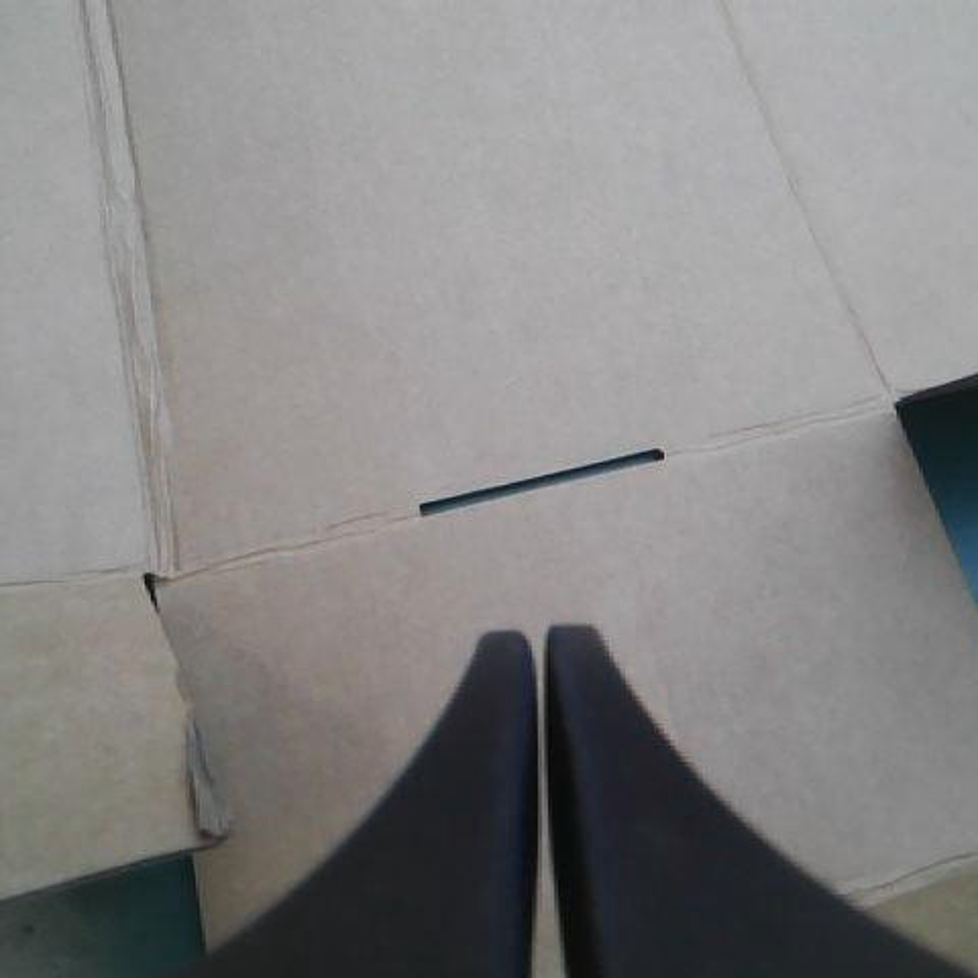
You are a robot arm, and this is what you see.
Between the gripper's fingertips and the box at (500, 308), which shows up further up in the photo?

the box at (500, 308)

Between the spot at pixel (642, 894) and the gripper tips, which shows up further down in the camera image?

the spot at pixel (642, 894)

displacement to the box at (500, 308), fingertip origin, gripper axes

8 millimetres to the left, 14 millimetres up, 142 millimetres forward

